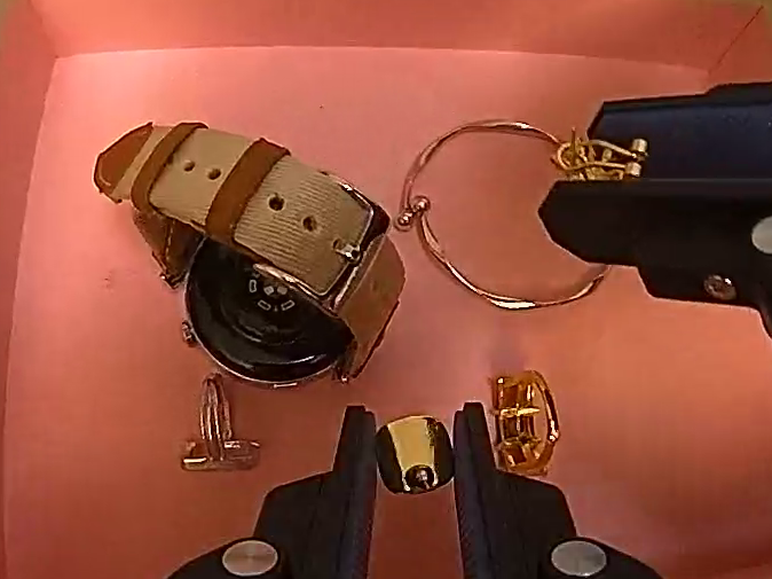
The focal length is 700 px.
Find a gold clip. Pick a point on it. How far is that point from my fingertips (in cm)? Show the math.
Where the fingertips would meet: pixel (417, 426), depth ≈ 13.1 cm
Gold clip: pixel (582, 157), depth ≈ 13.4 cm
Forward = object depth − fingertip depth = 13.4 − 13.1 = 0.3 cm
Right of the fingertips ≈ 3.2 cm
Down from the fingertips ≈ -5.1 cm
Total distance = √(forward² + right² + down²) = √(0.3² + 3.2² + (-5.1)²) = 6.0 cm
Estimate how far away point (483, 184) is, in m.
0.177
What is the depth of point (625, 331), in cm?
16.9
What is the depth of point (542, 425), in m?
0.149
